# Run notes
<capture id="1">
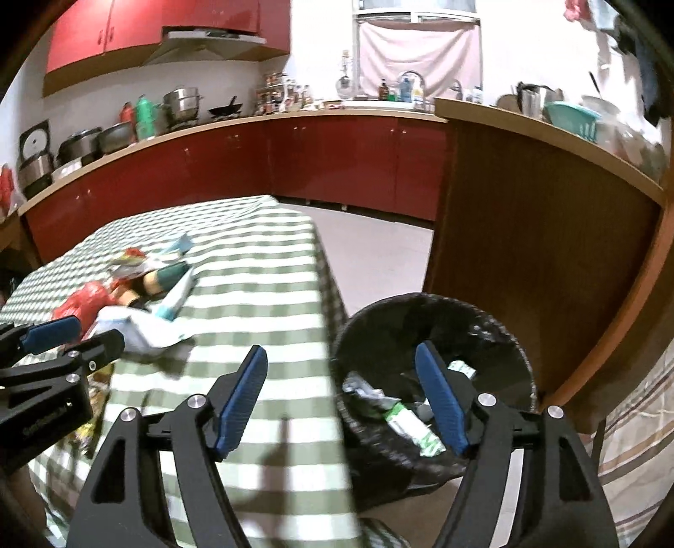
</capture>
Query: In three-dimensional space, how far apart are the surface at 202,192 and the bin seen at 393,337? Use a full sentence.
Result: distance from the surface at 202,192 to the bin seen at 393,337 is roughly 159.9 centimetres
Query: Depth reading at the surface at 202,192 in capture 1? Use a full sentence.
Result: The distance between the lens and the surface at 202,192 in capture 1 is 141.8 centimetres.
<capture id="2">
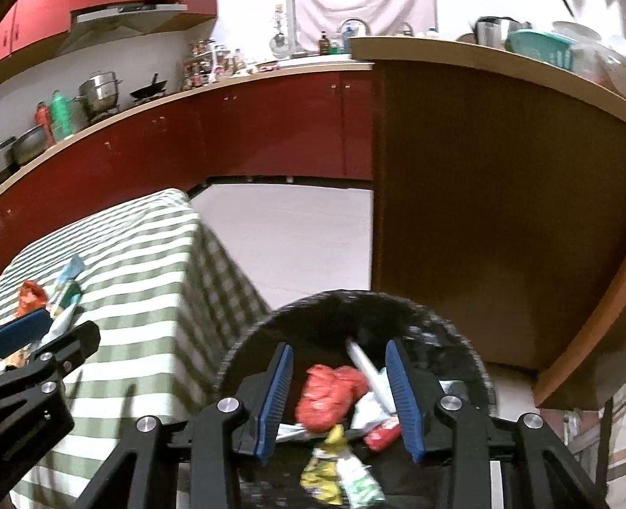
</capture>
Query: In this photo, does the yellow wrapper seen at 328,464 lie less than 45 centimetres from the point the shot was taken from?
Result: yes
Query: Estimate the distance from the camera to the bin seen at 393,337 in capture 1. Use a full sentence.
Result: From the lens, the bin seen at 393,337 in capture 1 is about 32.4 centimetres away.
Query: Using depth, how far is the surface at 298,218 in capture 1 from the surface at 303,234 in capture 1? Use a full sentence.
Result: Between the surface at 298,218 in capture 1 and the surface at 303,234 in capture 1, the distance is 5.3 centimetres.
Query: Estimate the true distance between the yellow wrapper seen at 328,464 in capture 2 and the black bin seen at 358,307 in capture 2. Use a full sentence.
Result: The distance separating the yellow wrapper seen at 328,464 in capture 2 and the black bin seen at 358,307 in capture 2 is roughly 15.4 centimetres.
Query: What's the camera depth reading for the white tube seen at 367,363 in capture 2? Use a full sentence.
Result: The photo places the white tube seen at 367,363 in capture 2 at a depth of 27.1 centimetres.
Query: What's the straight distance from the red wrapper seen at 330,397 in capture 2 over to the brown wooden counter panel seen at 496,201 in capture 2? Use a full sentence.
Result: The actual distance between the red wrapper seen at 330,397 in capture 2 and the brown wooden counter panel seen at 496,201 in capture 2 is close to 41.3 centimetres.
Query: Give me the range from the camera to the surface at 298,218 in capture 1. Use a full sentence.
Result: The surface at 298,218 in capture 1 has a depth from the camera of 35.4 centimetres.
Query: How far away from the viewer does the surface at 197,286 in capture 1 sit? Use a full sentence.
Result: The estimated depth of the surface at 197,286 in capture 1 from the camera is 22.4 centimetres.
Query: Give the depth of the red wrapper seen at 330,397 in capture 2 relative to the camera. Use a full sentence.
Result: The range from the camera to the red wrapper seen at 330,397 in capture 2 is 24.0 centimetres.
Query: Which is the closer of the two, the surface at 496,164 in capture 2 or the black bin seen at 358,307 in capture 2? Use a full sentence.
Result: Looking at the surface at 496,164 in capture 2 and the black bin seen at 358,307 in capture 2, the camera sits closer to the black bin seen at 358,307 in capture 2.
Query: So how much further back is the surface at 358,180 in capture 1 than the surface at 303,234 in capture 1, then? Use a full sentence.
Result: The surface at 358,180 in capture 1 is farther from the camera than the surface at 303,234 in capture 1 by 136.5 centimetres.
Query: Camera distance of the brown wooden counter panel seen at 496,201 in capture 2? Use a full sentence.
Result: The estimated depth of the brown wooden counter panel seen at 496,201 in capture 2 from the camera is 40.8 centimetres.
